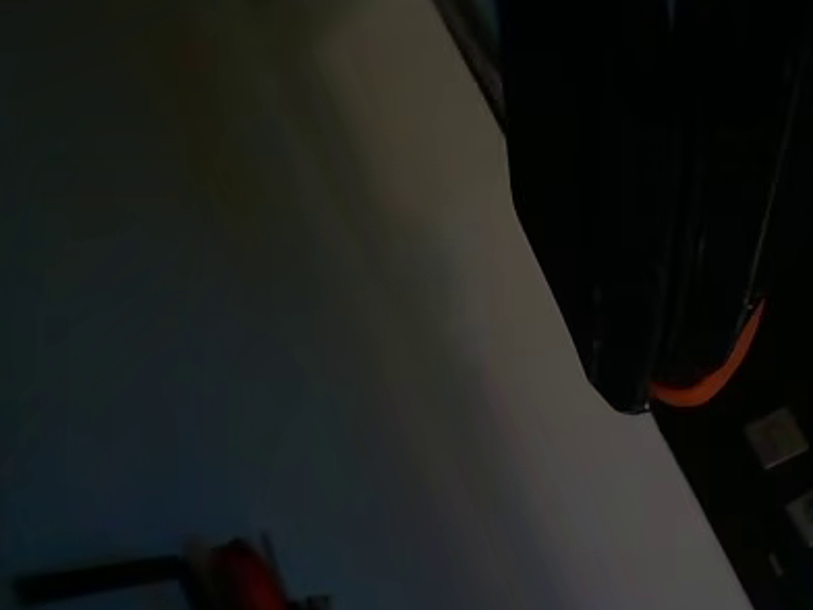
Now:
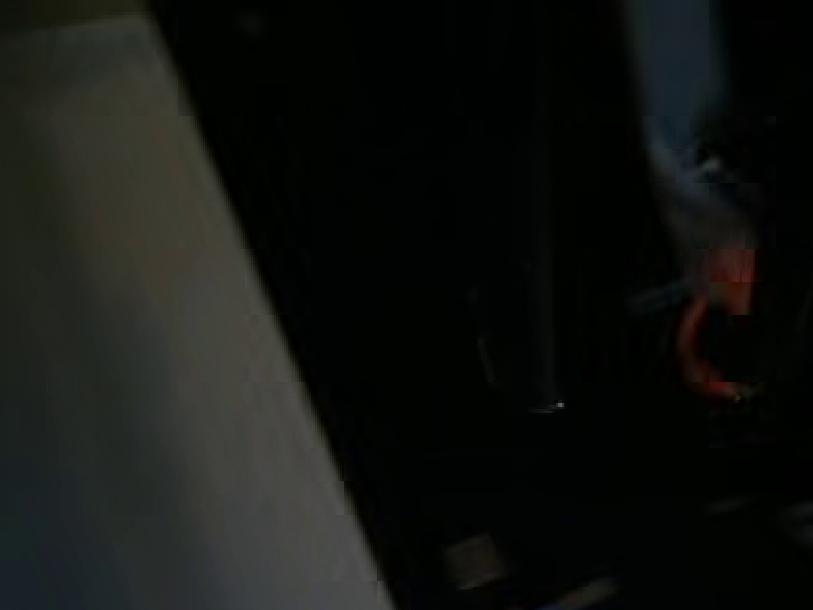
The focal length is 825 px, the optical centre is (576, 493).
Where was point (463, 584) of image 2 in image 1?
[767, 462]
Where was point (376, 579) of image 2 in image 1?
[674, 467]
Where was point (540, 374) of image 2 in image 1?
on the gripper
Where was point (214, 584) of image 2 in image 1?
[522, 484]
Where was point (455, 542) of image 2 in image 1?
[752, 421]
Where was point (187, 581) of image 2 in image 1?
[498, 485]
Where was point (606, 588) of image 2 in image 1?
out of view
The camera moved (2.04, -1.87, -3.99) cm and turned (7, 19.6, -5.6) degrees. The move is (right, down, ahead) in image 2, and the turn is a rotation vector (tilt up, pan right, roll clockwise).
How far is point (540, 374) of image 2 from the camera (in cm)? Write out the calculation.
In image 1: it moves with the camera, so can't triangulate
Depth ≈ 9.8 cm
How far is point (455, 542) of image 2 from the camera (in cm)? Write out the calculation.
In image 1: (752, 421)
Lens distortion: small
Corrected for the turn = (752, 421) rotated by (-7, -19.6, 5.6) degrees = (468, 527)
Disparity in y = 527 − 542 = -15 px
Pixels from centre = 527 − 493 = 34 px
Depth = (focal length × move down − pixels from centre × move ahead) / disparity = (825 × (-1.87) − 34 × (-3.99)) / (-15) = (-1542.75 − (-135.66)) / (-15) = -1407.09 / (-15) = 93.8 cm
